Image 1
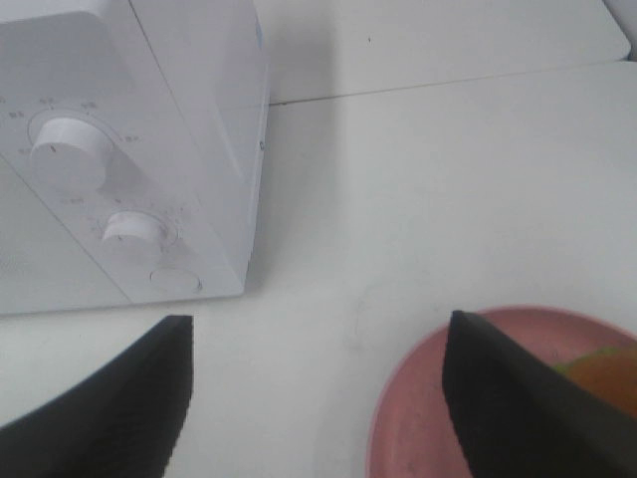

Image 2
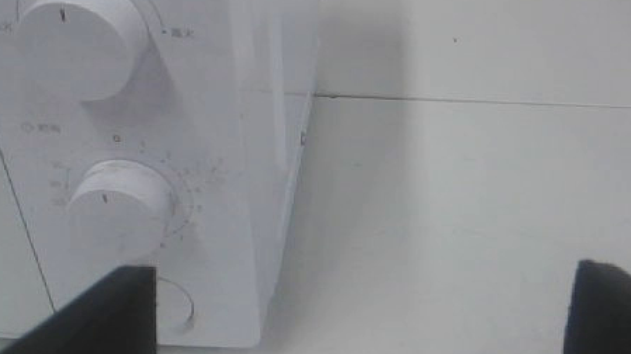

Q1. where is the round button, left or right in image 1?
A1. left

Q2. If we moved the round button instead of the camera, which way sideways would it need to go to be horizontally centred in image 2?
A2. right

